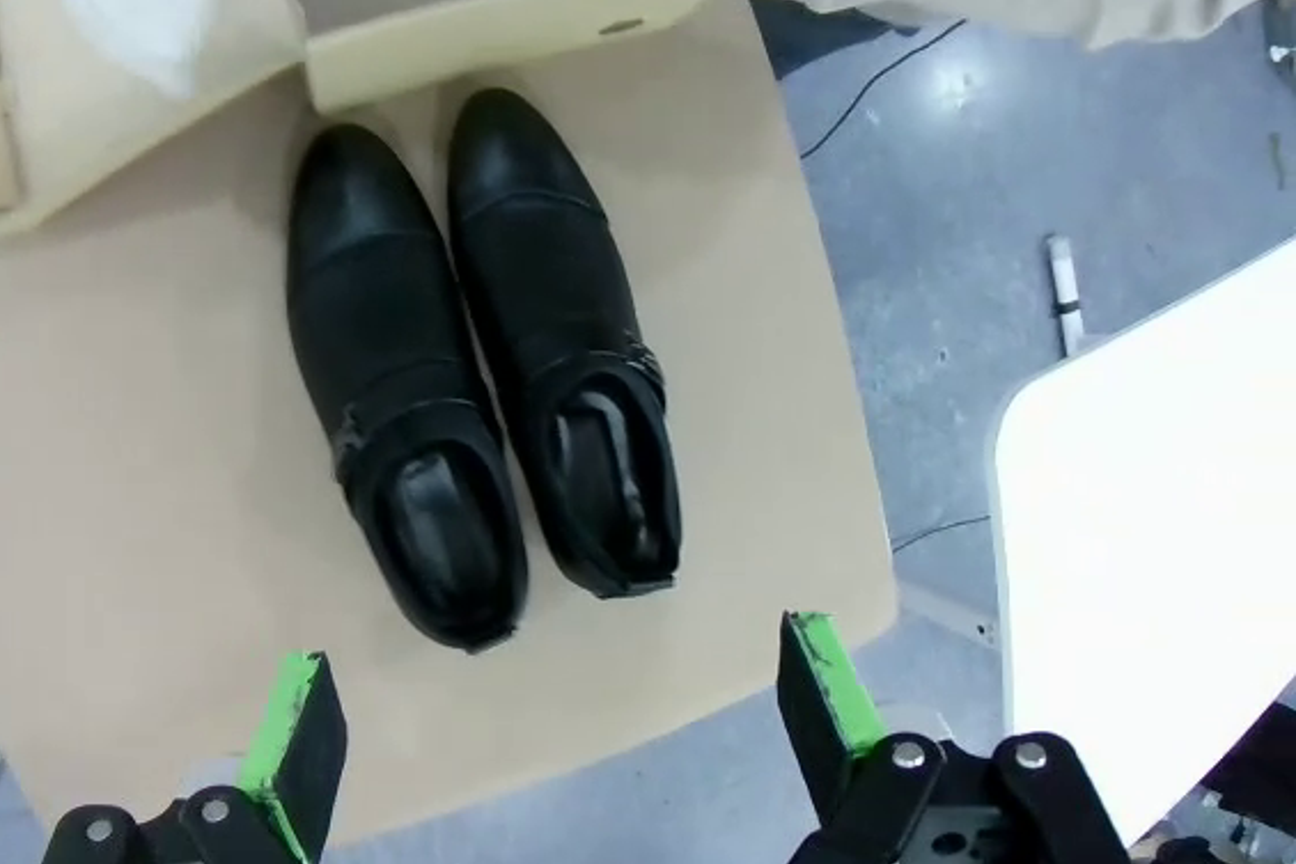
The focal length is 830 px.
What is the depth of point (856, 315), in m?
1.49
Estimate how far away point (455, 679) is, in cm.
46.4
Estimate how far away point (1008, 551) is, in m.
0.55
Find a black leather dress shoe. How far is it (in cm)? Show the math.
Position in the image: (381, 338)
Opposite edges: (320, 413), (477, 368)
Apparent size = sqrt((477 - 320)**2 + (413 - 368)**2) = 163 px
True size ~ 8.0 cm
Distance = focal length * true size / apparent size = 830 * 8.0 / 163 = 40.7 cm
